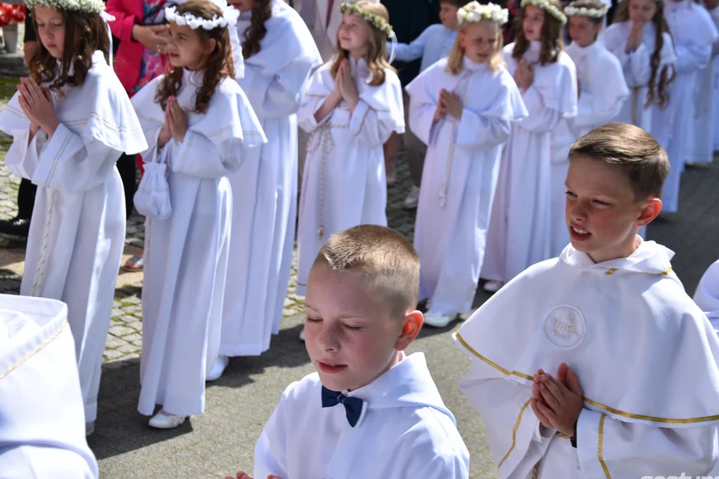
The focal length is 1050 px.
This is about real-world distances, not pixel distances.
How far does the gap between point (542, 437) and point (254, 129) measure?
8.61ft

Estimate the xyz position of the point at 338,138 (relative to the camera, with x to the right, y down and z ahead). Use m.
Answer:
(-0.13, -0.63, 6.57)

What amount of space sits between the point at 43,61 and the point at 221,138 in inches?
34.2

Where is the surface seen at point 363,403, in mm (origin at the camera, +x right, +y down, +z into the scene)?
(10, 395, 2515)

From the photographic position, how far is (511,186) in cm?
778

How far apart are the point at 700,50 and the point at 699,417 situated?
8.66m

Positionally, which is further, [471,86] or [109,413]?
[471,86]

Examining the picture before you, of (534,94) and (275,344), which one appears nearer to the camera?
(275,344)

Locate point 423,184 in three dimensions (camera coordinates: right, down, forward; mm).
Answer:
(448, -383, 7300)

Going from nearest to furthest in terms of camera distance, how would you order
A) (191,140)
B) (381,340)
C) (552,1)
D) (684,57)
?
(381,340), (191,140), (552,1), (684,57)

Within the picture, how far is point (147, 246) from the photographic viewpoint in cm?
512

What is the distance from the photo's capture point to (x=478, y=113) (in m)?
6.97

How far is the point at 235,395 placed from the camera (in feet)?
18.2

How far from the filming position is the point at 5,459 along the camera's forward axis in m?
1.65

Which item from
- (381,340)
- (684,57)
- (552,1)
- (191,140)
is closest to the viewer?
(381,340)

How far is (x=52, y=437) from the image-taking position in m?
1.70

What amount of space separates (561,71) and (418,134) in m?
1.19

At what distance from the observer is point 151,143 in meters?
5.13

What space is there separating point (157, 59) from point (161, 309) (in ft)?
8.20

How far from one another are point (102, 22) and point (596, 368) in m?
2.86

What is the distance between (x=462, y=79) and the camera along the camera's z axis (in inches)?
279

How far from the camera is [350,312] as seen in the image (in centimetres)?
250

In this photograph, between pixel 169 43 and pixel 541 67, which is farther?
pixel 541 67
